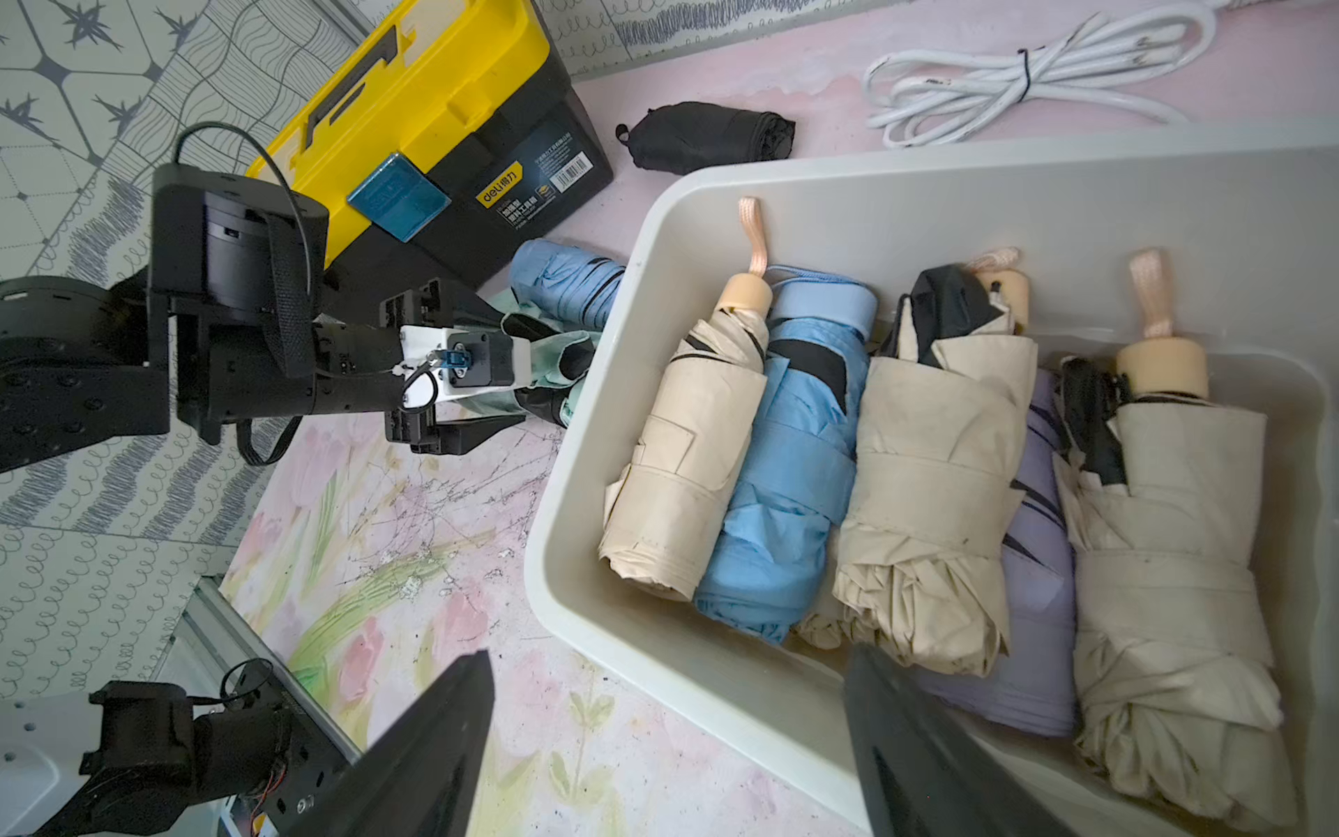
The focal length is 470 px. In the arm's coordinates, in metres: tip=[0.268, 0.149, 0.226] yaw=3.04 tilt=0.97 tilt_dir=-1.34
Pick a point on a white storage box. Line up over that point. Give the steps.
White storage box: at (579, 507)
Spot straight below the gripper: (813, 658)
Gap right in the image ≈ -0.084 m
Gap up in the image ≈ 0.060 m
Image right, in the arm's axes = (cos(yaw), sin(yaw)) = (cos(3.04), sin(3.04)) = (-0.995, 0.101)
Image up, in the arm's axes = (-sin(yaw), cos(yaw)) = (-0.101, -0.995)
Move = gap right * image right + gap up * image up = -0.084 * (-0.995, 0.101) + 0.060 * (-0.101, -0.995) = (0.078, -0.068) m
Target = tip + move = (0.268, 0.149) + (0.078, -0.068) = (0.346, 0.081) m
Length of the move = sqrt(0.078^2 + (-0.068)^2) = 0.103 m
Already lined up (within 0.02 m)? 0.103 >= 0.02, so no
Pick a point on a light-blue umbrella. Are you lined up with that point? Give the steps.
Light-blue umbrella: at (565, 279)
Spot straight below the gripper: (813, 658)
Gap right in the image ≈ -0.185 m
Gap up in the image ≈ 0.285 m
Image right, in the arm's axes = (cos(yaw), sin(yaw)) = (cos(3.04), sin(3.04)) = (-0.995, 0.101)
Image up, in the arm's axes = (-sin(yaw), cos(yaw)) = (-0.101, -0.995)
Move = gap right * image right + gap up * image up = -0.185 * (-0.995, 0.101) + 0.285 * (-0.101, -0.995) = (0.155, -0.302) m
Target = tip + move = (0.268, 0.149) + (0.155, -0.302) = (0.423, -0.153) m
Length of the move = sqrt(0.155^2 + (-0.302)^2) = 0.339 m
Lined up (within 0.02 m)? 0.339 >= 0.02, so no
